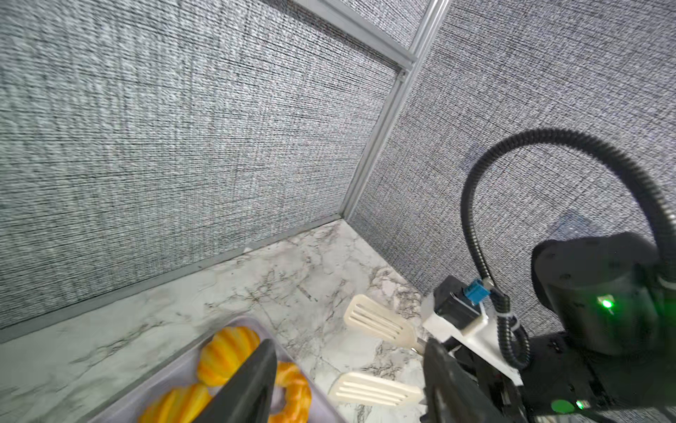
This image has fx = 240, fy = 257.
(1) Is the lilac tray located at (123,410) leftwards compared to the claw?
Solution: yes
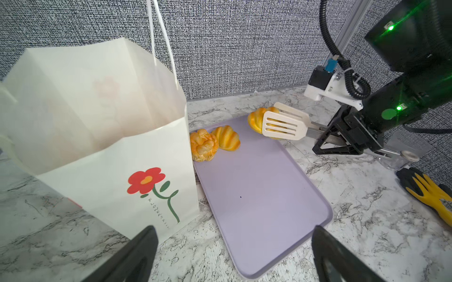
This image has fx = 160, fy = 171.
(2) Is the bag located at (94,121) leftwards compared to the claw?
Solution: yes
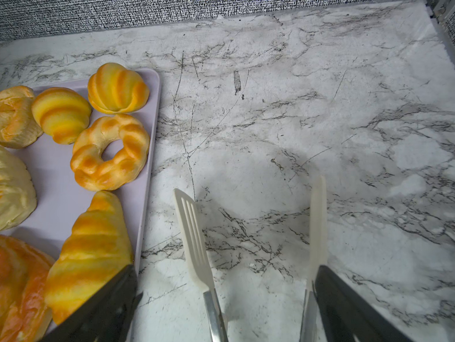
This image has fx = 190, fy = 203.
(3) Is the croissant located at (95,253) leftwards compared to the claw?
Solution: yes
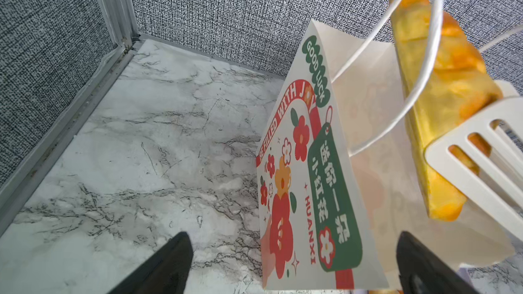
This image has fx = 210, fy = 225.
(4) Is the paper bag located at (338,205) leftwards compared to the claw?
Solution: no
